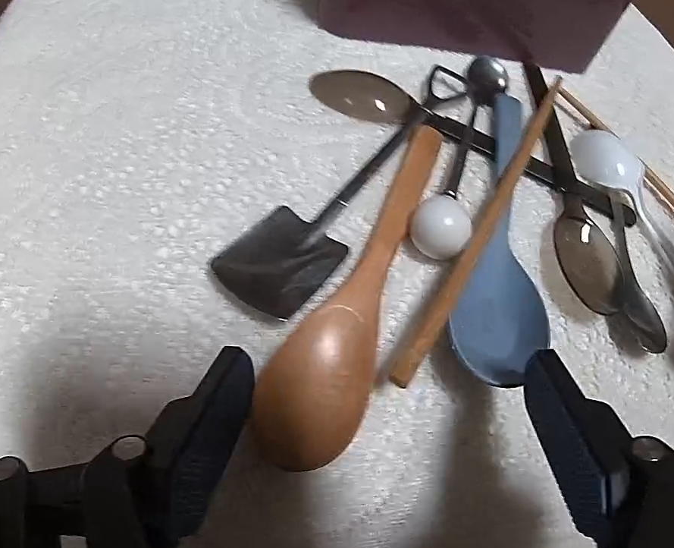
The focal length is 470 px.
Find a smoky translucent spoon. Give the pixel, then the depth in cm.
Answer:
[590,262], 17.0 cm

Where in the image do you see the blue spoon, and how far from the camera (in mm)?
[498, 313], 145 mm

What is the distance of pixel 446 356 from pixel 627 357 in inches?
3.00

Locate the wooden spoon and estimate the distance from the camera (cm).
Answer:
[335,344], 12.3 cm

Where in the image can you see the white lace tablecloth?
[83,140]

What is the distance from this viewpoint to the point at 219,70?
7.57 inches

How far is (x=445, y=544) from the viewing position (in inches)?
4.50

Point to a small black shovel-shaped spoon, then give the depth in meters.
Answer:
(284, 258), 0.149 meters

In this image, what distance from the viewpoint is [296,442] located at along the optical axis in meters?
0.113

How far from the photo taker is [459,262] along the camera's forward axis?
0.153 m

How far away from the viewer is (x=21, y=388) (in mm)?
116

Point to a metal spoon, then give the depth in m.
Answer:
(641, 313), 0.161 m

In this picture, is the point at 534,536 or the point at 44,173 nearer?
the point at 534,536

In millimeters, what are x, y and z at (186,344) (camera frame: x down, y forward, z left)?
(22, 133, 45)

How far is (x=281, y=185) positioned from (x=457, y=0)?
0.131 m

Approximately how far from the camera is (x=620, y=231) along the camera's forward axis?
183mm

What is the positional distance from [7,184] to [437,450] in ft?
0.586

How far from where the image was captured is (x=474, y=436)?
132mm

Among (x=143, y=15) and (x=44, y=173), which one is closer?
(x=44, y=173)

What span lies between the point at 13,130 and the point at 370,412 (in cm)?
18.1

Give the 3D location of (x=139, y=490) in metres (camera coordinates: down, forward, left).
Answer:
(0.039, 0.072, 0.036)

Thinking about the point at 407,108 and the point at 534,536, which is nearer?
the point at 534,536

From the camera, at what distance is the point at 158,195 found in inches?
6.14
